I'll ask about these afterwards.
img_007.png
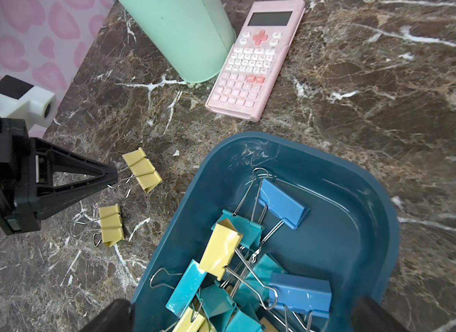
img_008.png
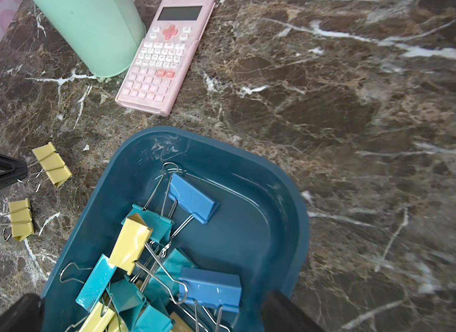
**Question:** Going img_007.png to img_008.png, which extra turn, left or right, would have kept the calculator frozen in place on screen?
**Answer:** left

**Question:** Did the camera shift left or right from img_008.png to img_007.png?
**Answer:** left

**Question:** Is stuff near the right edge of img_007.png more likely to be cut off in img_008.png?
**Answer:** no

